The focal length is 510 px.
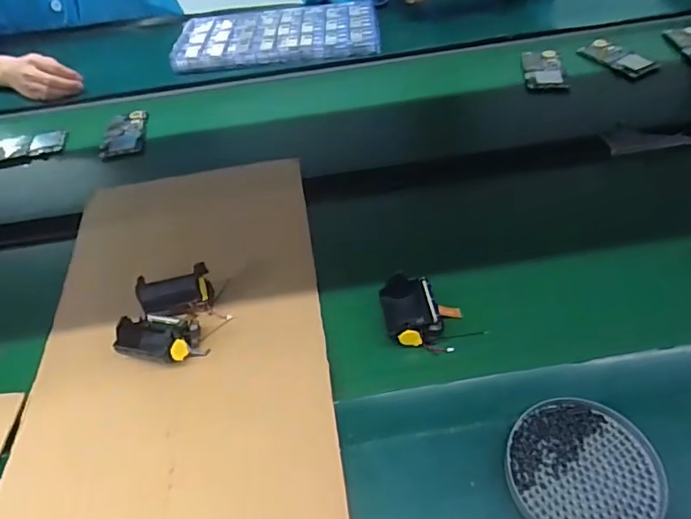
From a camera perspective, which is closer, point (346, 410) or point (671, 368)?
point (346, 410)

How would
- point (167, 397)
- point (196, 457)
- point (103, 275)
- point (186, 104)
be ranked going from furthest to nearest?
point (186, 104), point (103, 275), point (167, 397), point (196, 457)

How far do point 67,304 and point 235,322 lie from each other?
0.666 feet

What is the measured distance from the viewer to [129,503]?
0.423m

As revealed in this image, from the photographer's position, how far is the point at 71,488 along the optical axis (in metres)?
0.439

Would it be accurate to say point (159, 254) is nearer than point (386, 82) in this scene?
Yes

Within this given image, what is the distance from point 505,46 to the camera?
0.931 meters

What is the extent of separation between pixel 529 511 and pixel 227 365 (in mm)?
298

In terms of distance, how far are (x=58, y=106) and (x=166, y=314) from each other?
561 millimetres

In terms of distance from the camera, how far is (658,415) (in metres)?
0.533

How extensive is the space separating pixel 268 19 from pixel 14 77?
486mm

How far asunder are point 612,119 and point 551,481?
55.6cm

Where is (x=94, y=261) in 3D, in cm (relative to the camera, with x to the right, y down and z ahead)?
(-29.4, 0.3, 59.2)

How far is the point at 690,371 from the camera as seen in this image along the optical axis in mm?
509

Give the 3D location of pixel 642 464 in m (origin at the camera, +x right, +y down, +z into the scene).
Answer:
(0.232, 0.160, 0.396)

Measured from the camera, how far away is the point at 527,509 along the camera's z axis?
0.385 m

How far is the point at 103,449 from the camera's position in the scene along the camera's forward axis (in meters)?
0.460

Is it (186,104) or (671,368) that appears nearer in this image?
(671,368)

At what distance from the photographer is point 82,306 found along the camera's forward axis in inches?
22.62

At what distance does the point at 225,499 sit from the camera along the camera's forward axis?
1.352ft

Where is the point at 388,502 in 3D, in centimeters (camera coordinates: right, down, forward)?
(3.4, 19.1, 39.9)

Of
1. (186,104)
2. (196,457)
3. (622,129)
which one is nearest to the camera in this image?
(196,457)

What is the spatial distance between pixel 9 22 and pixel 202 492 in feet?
3.866
